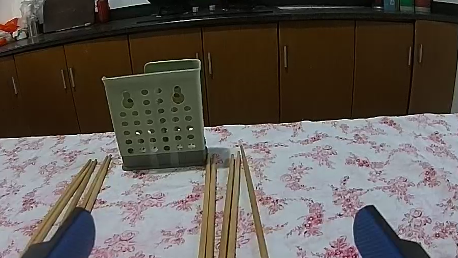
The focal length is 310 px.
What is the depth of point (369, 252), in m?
0.096
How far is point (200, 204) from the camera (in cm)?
37.0
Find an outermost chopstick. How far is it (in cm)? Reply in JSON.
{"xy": [228, 197], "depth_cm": 37.4}
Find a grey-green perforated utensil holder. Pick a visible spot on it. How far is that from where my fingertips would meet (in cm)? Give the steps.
Where the fingertips would meet: pixel (227, 210), depth ≈ 12.9 cm
Grey-green perforated utensil holder: pixel (157, 119), depth ≈ 42.6 cm
Forward = object depth - fingertip depth = 42.6 - 12.9 = 29.7 cm
Right of the fingertips ≈ -9.4 cm
Down from the fingertips ≈ -4.3 cm
Total distance = √(forward² + right² + down²) = √(29.7² + (-9.4)² + (-4.3)²) = 31.4 cm
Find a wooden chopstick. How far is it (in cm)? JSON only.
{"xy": [248, 179], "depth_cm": 41.4}
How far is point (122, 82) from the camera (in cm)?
39.6
